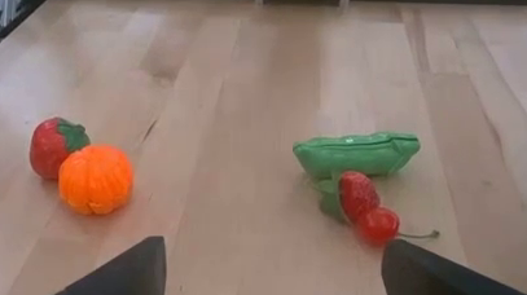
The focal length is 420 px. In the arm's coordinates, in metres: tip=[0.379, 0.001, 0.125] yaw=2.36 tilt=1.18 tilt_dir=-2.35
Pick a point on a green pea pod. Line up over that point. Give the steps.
Green pea pod: pixel (376, 154)
Going straight down, the gripper lands: below the image
Gap right in the image ≈ 0.093 m
Gap up in the image ≈ 0.177 m
Image right, in the arm's axes = (cos(yaw), sin(yaw)) = (cos(2.36), sin(2.36)) = (-0.710, 0.704)
Image up, in the arm's axes = (-sin(yaw), cos(yaw)) = (-0.704, -0.710)
Move = gap right × image right + gap up × image up = 0.093 × (-0.710, 0.704) + 0.177 × (-0.704, -0.710) = (-0.191, -0.060) m
Goal = tip + move = (0.379, 0.001) + (-0.191, -0.060) = (0.188, -0.059) m
Length of the move = √((-0.191)² + (-0.060)²) = 0.200 m
Lined up before moving (within 0.02 m)? 0.200 ≥ 0.02, so no
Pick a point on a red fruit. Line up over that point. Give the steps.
Red fruit: pixel (58, 137)
Going straight down, the gripper lands: below the image
Gap right in the image ≈ -0.139 m
Gap up in the image ≈ 0.191 m
Image right, in the arm's axes = (cos(yaw), sin(yaw)) = (cos(2.36), sin(2.36)) = (-0.710, 0.704)
Image up, in the arm's axes = (-sin(yaw), cos(yaw)) = (-0.704, -0.710)
Move = gap right × image right + gap up × image up = -0.139 × (-0.710, 0.704) + 0.191 × (-0.704, -0.710) = (-0.036, -0.233) m
Goal = tip + move = (0.379, 0.001) + (-0.036, -0.233) = (0.343, -0.232) m
Length of the move = √((-0.036)² + (-0.233)²) = 0.236 m
Lined up before moving (within 0.02 m)? 0.236 ≥ 0.02, so no
